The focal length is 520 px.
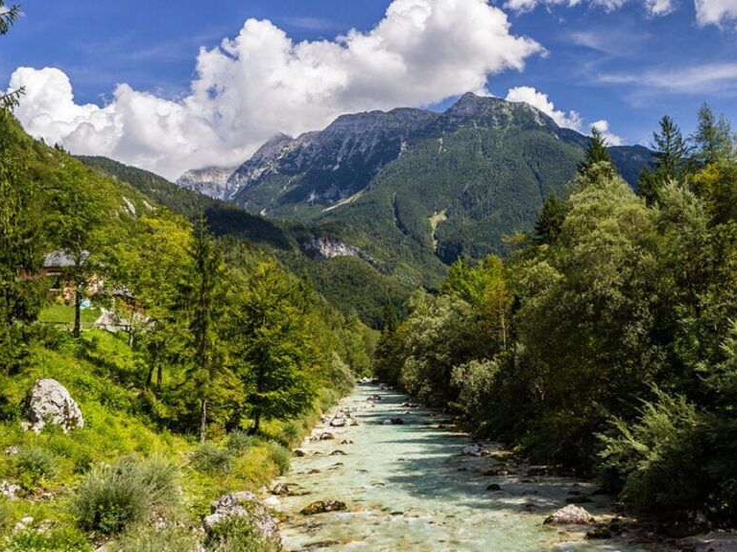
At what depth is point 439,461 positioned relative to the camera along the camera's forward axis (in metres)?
34.8

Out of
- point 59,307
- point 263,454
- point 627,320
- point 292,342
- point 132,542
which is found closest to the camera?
point 132,542

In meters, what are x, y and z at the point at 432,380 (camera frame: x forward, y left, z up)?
(65.41, -8.27, -13.43)

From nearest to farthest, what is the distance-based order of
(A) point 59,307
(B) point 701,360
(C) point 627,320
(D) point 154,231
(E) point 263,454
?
1. (B) point 701,360
2. (C) point 627,320
3. (E) point 263,454
4. (D) point 154,231
5. (A) point 59,307

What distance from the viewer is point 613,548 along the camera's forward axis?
16728 mm

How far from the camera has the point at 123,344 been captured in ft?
154

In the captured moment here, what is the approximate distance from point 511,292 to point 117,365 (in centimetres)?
3426

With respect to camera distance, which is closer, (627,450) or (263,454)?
(627,450)

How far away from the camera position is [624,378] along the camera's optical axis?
86.3 ft

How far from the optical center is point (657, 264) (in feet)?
81.7

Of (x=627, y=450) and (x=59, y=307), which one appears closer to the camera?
(x=627, y=450)

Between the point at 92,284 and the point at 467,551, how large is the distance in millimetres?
35682

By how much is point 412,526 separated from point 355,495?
6002 millimetres

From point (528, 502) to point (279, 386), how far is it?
66.0ft

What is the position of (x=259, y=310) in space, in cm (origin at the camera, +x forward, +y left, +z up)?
(3949, 805, -263)

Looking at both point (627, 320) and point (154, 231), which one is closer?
point (627, 320)

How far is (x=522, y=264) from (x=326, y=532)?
37.2 metres

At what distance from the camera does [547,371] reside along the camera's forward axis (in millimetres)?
34203

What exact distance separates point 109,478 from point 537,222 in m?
47.8

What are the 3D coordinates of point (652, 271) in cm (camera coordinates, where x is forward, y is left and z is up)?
(2507, -1443, 22)

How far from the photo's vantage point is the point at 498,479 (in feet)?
93.6

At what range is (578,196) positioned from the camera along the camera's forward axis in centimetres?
3996

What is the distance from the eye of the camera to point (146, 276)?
139 feet
